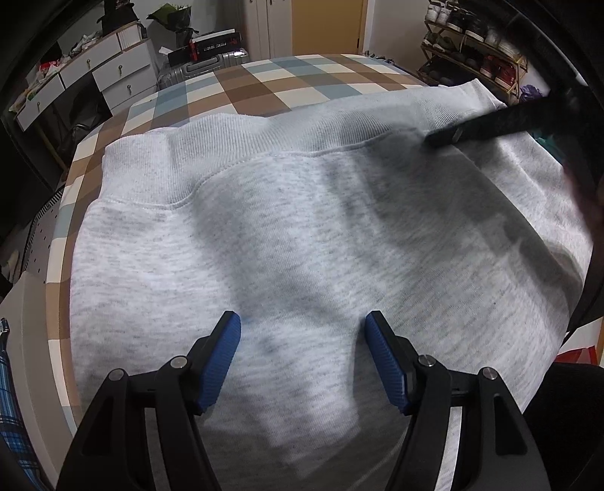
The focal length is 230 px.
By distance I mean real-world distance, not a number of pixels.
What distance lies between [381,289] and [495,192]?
0.12 meters

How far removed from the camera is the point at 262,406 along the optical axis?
0.09 metres

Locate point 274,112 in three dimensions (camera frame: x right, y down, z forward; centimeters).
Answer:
(-3.8, -20.6, 28.2)

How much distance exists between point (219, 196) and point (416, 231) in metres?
0.13

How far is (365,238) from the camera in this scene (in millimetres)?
134

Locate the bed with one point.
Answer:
(264, 87)

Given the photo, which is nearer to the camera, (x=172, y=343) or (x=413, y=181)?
(x=172, y=343)

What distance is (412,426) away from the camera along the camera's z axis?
0.04 metres

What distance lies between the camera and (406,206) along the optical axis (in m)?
0.14

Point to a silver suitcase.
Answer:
[200, 68]

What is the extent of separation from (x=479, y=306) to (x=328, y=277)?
0.09 meters

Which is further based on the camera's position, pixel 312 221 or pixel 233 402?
pixel 312 221

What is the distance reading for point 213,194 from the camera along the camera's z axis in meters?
0.14

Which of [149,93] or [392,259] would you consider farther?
[149,93]

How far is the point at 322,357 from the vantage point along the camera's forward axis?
0.340ft

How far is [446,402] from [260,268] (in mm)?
106

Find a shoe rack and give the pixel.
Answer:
[476, 49]

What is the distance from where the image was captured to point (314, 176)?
14.6 centimetres

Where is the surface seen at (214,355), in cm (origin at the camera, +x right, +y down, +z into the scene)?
(-3.4, 3.8, 7.9)

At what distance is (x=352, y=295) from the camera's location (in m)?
0.12
